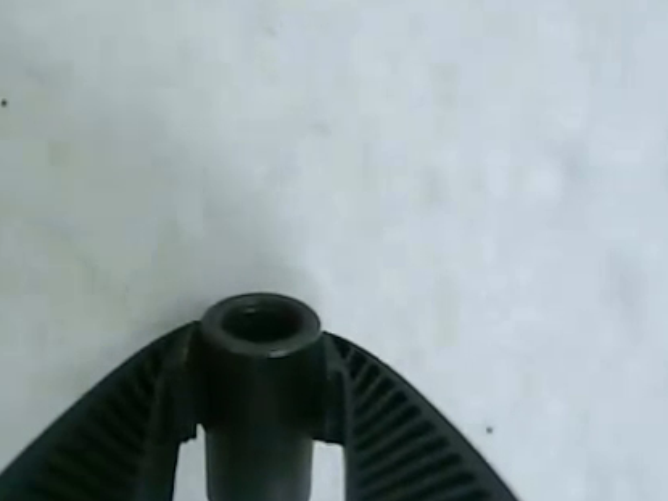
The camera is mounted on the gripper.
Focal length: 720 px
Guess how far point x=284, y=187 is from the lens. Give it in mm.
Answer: 129 mm
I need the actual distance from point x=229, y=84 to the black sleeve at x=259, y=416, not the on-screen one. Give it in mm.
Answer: 56 mm
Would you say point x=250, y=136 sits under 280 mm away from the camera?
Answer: Yes
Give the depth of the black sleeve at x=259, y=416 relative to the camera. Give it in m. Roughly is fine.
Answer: 0.11 m
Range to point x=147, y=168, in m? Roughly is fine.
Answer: 0.13 m
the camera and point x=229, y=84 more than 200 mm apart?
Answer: No
